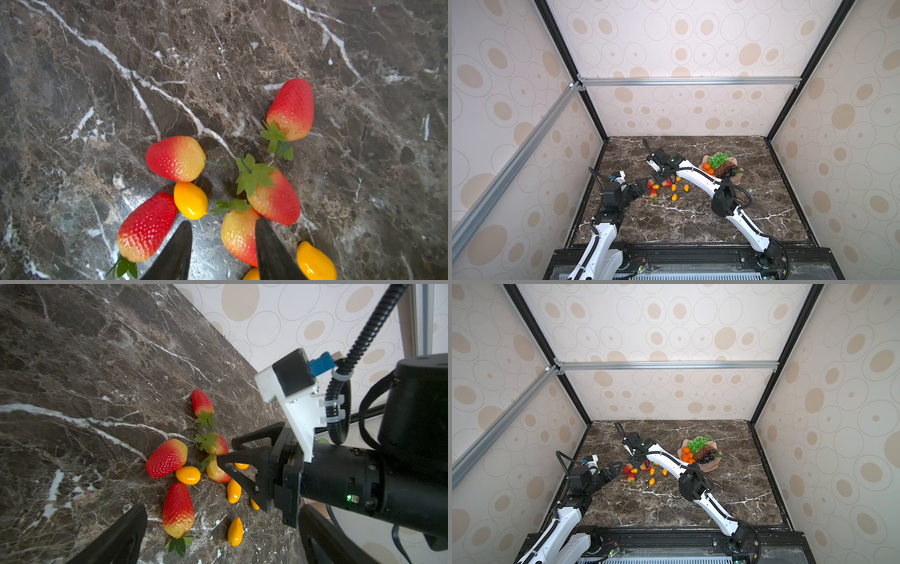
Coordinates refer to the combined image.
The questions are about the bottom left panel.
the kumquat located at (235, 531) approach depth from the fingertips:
9cm.
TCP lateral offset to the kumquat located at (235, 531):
Right 2cm.
